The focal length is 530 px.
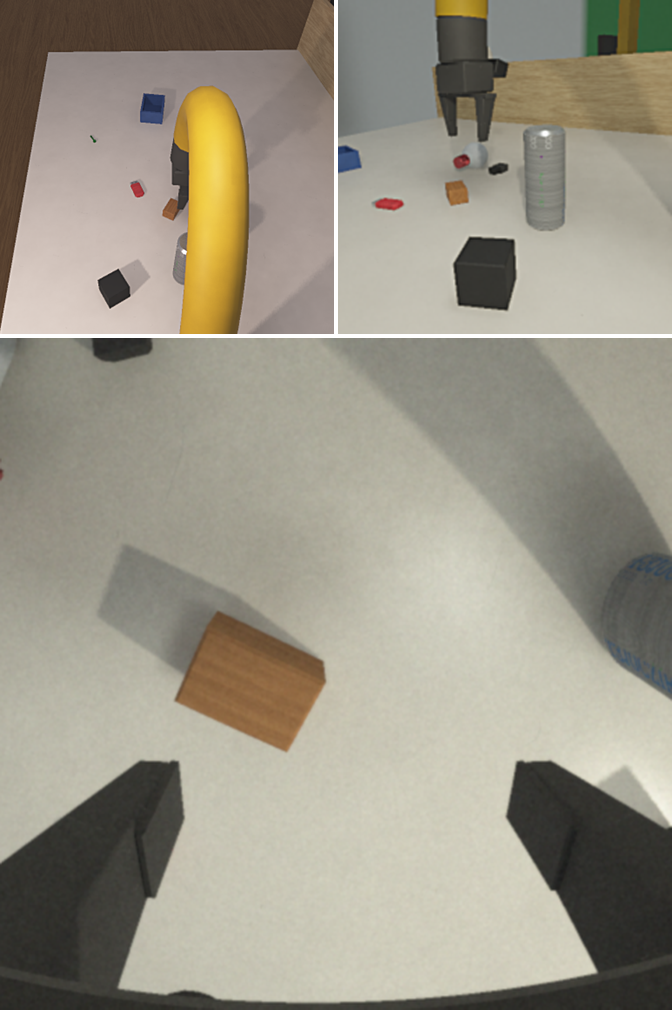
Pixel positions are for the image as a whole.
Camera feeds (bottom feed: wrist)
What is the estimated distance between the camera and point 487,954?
270mm

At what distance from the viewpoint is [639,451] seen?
183 millimetres

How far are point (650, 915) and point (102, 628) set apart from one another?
0.199m

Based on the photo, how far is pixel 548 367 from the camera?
171mm

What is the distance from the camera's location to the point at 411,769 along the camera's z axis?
0.224 meters

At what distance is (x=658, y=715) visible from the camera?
8.82 inches

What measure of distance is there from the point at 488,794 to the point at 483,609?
86 millimetres

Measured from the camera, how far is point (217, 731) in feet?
0.698

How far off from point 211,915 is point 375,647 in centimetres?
16.0

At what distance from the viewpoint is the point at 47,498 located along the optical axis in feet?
0.578

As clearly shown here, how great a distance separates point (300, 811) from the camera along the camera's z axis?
22.8 centimetres

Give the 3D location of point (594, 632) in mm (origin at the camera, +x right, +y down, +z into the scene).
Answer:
(110, -17, 208)

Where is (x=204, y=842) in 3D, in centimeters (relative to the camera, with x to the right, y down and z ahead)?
(-6.0, 7.8, 23.1)

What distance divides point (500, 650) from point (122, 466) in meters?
0.163
